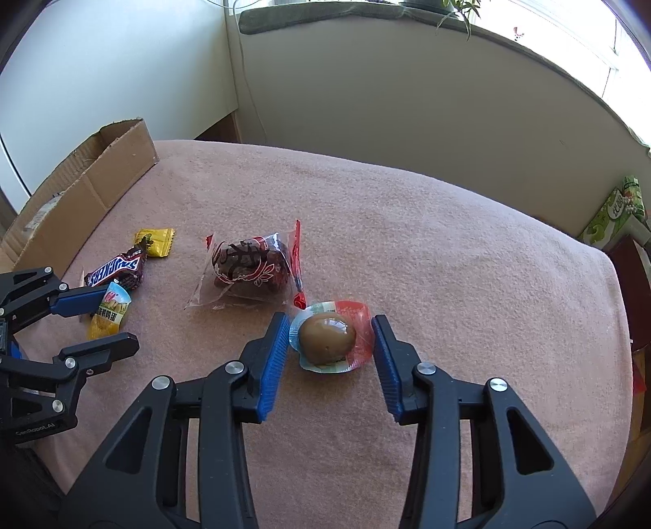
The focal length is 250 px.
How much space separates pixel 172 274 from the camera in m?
0.157

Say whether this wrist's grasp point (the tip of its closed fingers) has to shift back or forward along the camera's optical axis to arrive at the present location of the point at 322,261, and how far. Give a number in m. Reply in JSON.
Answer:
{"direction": "forward", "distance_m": 0.033}

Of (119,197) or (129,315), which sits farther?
(119,197)

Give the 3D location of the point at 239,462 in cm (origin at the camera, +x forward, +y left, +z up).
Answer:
(4.3, 2.1, -5.0)

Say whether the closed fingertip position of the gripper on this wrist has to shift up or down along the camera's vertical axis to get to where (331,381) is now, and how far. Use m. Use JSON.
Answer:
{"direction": "down", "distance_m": 0.028}

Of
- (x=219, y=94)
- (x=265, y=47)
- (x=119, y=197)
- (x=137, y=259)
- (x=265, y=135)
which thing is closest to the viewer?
(x=137, y=259)

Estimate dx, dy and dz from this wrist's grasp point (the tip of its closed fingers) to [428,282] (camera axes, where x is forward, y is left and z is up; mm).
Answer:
(21, -64, 20)

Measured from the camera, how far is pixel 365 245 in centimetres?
16.8

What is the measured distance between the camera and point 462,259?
15.8 centimetres

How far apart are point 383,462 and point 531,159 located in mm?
701

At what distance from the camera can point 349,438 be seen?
0.326ft

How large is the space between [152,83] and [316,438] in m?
0.645

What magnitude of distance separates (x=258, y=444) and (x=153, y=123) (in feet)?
2.012

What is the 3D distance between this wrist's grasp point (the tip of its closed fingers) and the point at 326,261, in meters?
0.047

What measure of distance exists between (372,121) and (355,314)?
0.575 m

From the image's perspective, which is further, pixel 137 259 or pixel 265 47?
pixel 265 47

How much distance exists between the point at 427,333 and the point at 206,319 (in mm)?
132

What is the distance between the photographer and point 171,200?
0.667ft

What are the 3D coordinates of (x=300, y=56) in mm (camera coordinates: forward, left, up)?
(465, 62, 487)

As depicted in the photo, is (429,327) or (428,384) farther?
(429,327)

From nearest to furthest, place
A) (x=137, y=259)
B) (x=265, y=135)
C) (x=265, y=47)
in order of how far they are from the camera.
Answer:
(x=137, y=259) → (x=265, y=47) → (x=265, y=135)

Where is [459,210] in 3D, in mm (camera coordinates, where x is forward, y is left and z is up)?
(187, -112, 38)

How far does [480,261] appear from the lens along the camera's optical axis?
158 mm

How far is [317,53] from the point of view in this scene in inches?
17.69

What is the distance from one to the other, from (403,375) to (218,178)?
0.226 metres

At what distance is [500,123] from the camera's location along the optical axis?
420 millimetres

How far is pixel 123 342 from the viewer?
0.333 ft
